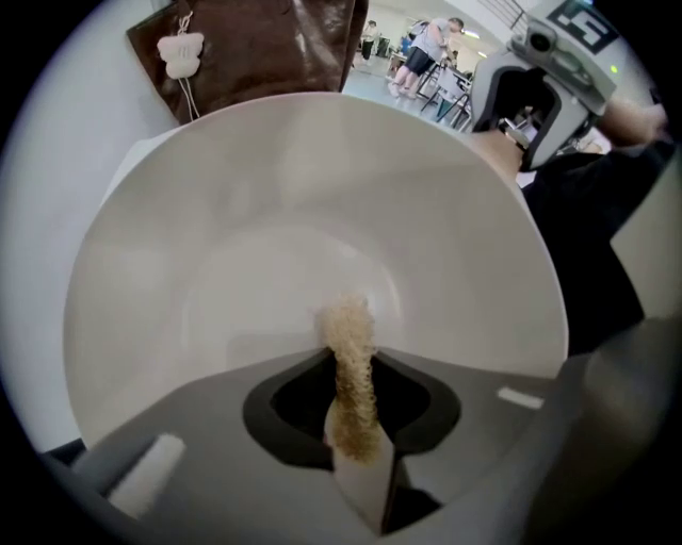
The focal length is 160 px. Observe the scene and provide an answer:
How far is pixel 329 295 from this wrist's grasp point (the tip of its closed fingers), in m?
0.04

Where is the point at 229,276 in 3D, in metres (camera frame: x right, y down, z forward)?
(-0.099, 0.004, 0.123)

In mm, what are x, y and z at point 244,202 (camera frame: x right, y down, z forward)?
(-91, -64, 128)

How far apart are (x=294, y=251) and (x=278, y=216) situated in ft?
0.12

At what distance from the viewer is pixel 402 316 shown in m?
0.13

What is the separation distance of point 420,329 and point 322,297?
89 mm

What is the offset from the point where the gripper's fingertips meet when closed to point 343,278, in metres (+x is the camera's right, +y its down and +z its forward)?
(-0.008, -0.048, 0.025)

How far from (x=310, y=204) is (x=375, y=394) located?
0.15 metres

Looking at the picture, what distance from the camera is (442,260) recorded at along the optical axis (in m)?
0.12

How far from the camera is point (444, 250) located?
0.12m

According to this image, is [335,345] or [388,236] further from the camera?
[388,236]

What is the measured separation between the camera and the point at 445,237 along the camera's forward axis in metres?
0.12

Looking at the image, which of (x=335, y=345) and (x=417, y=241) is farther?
(x=417, y=241)

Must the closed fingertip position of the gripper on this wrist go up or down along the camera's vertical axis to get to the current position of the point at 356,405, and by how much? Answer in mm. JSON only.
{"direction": "down", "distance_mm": 28}

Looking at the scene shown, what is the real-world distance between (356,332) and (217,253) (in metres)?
0.14

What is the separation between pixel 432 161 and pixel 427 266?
9.3cm

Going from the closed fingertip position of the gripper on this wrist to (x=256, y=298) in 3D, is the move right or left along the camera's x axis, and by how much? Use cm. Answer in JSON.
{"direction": "left", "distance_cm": 7.9}

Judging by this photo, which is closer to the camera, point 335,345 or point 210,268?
point 335,345

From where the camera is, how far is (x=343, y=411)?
3.28 inches

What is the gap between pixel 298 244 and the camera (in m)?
0.14

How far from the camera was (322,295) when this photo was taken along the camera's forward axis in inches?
5.09

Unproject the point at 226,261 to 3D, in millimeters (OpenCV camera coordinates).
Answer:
(-104, -9, 125)

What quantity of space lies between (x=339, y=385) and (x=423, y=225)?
139 mm

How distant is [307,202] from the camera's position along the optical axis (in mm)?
140

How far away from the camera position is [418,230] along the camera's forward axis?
0.13 m
